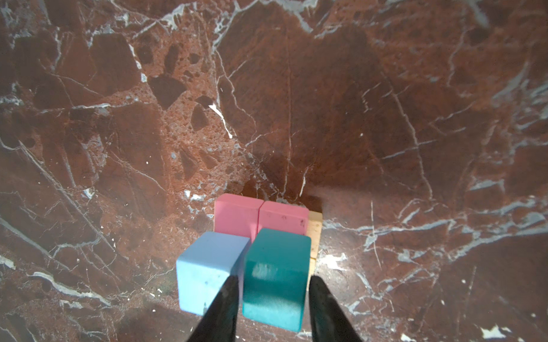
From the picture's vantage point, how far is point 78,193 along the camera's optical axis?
0.192m

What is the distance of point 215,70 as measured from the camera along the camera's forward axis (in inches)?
5.48

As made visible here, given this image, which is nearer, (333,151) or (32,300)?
(333,151)

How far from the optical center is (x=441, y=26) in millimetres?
107

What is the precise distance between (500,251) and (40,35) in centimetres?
36.7

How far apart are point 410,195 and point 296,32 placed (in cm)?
11.8

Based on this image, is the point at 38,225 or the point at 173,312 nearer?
the point at 173,312

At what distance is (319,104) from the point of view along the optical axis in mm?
128

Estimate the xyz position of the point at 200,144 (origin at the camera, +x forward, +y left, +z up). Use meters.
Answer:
(0.152, 0.056, 0.019)

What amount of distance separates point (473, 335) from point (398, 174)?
113 millimetres

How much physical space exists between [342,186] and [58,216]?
0.280m

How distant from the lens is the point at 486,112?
110mm

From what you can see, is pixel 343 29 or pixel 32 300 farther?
pixel 32 300

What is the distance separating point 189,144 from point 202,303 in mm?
101

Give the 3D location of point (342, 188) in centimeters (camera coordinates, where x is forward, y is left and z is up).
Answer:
(13.5, -4.6, -1.1)

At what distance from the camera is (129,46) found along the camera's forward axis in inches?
5.91

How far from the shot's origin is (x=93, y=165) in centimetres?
18.1

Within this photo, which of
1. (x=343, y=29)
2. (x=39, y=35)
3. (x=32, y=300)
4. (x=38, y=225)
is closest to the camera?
(x=343, y=29)

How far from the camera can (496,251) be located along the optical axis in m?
0.122

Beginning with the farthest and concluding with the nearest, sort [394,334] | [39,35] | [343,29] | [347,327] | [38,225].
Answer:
[38,225], [39,35], [394,334], [343,29], [347,327]

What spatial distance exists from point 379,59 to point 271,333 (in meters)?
0.207

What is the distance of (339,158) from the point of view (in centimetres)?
13.2

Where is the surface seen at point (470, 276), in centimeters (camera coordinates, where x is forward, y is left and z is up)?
(12.8, -12.2, -6.2)
